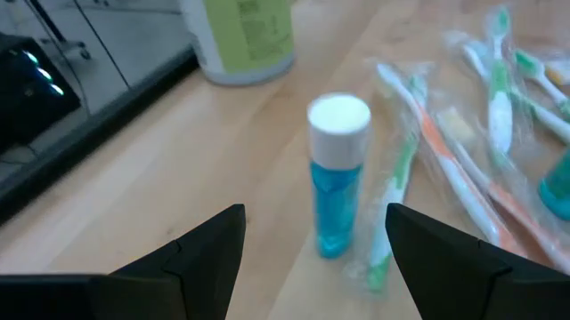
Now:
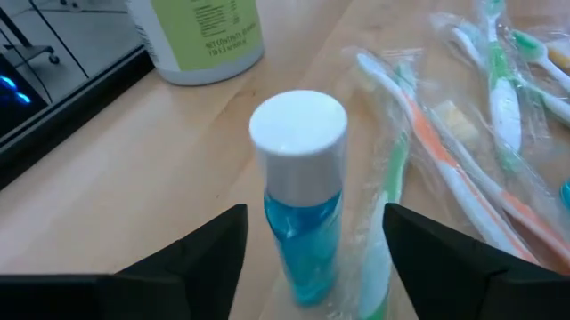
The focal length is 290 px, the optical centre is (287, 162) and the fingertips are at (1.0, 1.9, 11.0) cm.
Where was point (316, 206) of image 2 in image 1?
[346, 171]
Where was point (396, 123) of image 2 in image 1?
[407, 124]
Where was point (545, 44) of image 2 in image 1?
[543, 63]
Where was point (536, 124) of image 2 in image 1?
[525, 130]
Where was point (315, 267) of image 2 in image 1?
[340, 223]
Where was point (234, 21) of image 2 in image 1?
[273, 33]
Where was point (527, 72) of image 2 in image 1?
[523, 87]
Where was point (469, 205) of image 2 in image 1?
[461, 190]
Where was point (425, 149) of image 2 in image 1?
[429, 146]
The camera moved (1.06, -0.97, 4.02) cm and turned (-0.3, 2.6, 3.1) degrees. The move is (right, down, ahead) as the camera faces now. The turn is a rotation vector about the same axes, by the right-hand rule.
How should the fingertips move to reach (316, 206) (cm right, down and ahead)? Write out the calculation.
In image 1: (346, 171)
Lens distortion: small
Corrected for the turn = (346, 171) rotated by (0.3, -2.6, -3.1) degrees = (333, 167)
Parallax in y = 167 − 206 = -39 px
Pixels from centre = 167 − 162 = 5 px
Depth = (focal length × move down − pixels from centre × move ahead) / parallax = (290 × (-0.97) − 5 × 4.02) / (-39) = (-281.3 − 20.1) / (-39) = -301.4 / (-39) = 7.7 cm
Right of the camera = (x − centre x) × depth / focal length = (316 − 287) × 7.7 / 290 = 0.8 cm
Down from the camera = (y − centre y) × depth / focal length = (206 − 162) × 7.7 / 290 = 1.2 cm
Offset = (right, down, depth) − fingertips = (0.8, 1.2, 7.7) − (1.0, 1.9, 11.0) = (-0.2, -0.7, -3.3) cm
Between the fingers? maybe
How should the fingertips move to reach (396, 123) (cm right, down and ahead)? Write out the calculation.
In image 1: (407, 124)
Lens distortion: small
Corrected for the turn = (407, 124) rotated by (0.3, -2.6, -3.1) degrees = (390, 117)
Parallax in x = 390 − 396 = -6 px, too small to triangulate
Depth by eye ≈ 17.8 cm
Right of the camera ≈ 6.8 cm
Down from the camera ≈ -2.5 cm
Offset = (right, down, depth) − fingertips = (6.8, -2.5, 17.8) − (1.0, 1.9, 11.0) = (5.8, -4.4, 6.8) cm
Between the fingers? no
